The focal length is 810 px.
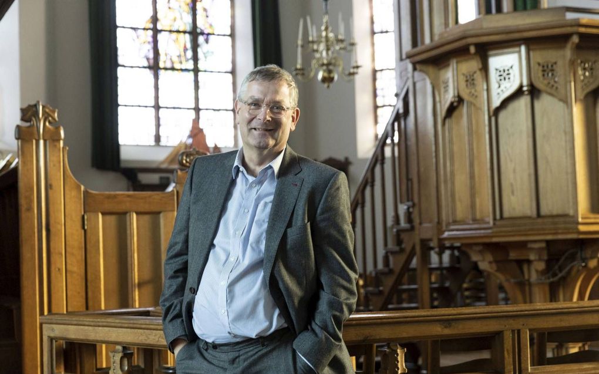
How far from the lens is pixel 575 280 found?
5.61 meters

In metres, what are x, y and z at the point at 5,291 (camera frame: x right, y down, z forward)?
(-1.87, 0.67, 5.18)

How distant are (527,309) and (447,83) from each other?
10.9 ft

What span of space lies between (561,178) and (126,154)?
853 centimetres

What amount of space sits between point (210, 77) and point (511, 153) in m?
9.01

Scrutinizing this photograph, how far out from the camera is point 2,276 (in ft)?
17.3

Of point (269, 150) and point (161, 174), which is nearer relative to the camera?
point (269, 150)

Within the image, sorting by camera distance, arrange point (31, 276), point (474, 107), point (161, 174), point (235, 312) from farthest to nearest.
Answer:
point (161, 174) > point (474, 107) > point (31, 276) > point (235, 312)

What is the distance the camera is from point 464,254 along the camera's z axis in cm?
739

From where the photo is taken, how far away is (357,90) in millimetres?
13297

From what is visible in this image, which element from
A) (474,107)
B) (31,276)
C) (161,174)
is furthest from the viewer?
(161,174)

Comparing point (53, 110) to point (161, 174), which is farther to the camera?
point (161, 174)

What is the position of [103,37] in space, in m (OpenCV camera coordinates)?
(-2.93, -2.24, 12.19)

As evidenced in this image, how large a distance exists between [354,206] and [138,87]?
6357 mm

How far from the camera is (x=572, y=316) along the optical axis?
305 centimetres

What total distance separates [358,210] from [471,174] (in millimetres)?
6804

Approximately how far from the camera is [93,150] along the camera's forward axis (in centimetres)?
1204

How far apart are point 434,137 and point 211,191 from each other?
418cm

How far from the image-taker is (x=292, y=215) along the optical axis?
222cm

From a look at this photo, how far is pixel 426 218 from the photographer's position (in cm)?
682

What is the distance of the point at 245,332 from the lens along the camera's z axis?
2139mm

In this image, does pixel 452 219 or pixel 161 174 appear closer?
pixel 452 219

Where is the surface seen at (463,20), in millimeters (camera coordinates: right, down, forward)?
(1311, -1337, 6527)
